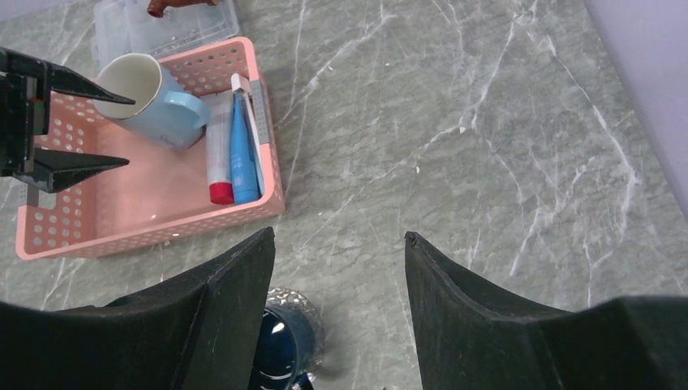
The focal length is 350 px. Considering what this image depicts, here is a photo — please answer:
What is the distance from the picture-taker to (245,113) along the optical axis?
1.485 feet

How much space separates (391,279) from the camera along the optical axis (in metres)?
0.397

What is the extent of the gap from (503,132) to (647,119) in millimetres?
162

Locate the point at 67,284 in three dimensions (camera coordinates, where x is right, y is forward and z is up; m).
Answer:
(-0.368, 0.453, -0.119)

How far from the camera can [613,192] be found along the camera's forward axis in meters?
0.387

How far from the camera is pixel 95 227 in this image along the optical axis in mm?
466

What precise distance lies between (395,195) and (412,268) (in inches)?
11.84

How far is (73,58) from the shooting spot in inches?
21.86

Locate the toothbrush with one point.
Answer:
[254,134]

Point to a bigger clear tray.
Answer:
(174, 28)

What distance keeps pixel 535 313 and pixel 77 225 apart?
54.1 centimetres

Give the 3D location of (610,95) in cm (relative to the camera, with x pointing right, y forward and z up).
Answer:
(31.1, 41.7, 11.7)

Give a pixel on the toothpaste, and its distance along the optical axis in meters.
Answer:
(241, 154), 0.427 meters

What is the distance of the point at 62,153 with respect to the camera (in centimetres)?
34.4

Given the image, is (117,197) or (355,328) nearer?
(355,328)

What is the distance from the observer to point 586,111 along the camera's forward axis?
41.6 cm

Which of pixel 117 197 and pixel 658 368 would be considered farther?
pixel 117 197

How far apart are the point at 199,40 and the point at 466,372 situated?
1.746 feet

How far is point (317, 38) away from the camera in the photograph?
0.498 metres

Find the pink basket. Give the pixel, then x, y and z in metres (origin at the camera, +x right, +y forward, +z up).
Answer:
(146, 199), at (-0.272, 0.466, -0.008)

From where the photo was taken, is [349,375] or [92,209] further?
[92,209]
